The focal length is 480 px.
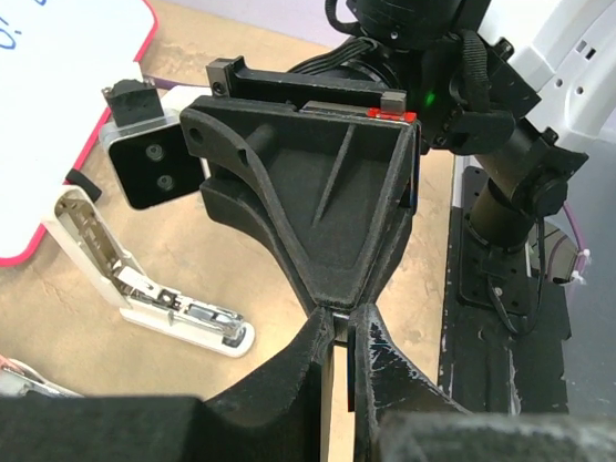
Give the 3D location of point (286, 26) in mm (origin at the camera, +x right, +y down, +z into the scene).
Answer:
(-29, -301, 711)

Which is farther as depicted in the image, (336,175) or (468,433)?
(336,175)

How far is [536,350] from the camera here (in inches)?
15.84

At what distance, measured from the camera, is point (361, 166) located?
0.613 feet

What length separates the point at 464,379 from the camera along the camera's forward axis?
1.256ft

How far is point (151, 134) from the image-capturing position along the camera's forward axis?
0.801ft

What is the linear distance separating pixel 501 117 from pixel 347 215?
168 mm

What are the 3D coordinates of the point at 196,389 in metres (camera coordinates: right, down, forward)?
(-0.080, 0.116, 0.361)

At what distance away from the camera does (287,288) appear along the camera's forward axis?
0.427 meters

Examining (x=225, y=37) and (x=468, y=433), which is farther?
(x=225, y=37)

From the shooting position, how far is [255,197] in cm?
21.6

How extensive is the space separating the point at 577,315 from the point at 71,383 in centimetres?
43.5

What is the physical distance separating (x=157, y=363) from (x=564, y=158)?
356 mm

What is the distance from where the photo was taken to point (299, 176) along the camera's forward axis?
0.616 feet

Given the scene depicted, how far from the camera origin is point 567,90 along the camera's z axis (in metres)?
0.342

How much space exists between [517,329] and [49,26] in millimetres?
524

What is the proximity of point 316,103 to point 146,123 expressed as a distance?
9.1 centimetres

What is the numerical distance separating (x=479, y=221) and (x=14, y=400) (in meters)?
0.471

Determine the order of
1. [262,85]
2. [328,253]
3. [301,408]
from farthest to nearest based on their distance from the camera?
1. [262,85]
2. [328,253]
3. [301,408]

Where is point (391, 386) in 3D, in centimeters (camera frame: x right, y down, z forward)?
(1.5, 2.7, 8.2)

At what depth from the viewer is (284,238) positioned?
16.3 cm

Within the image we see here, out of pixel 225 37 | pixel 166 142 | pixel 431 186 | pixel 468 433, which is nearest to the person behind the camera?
pixel 468 433
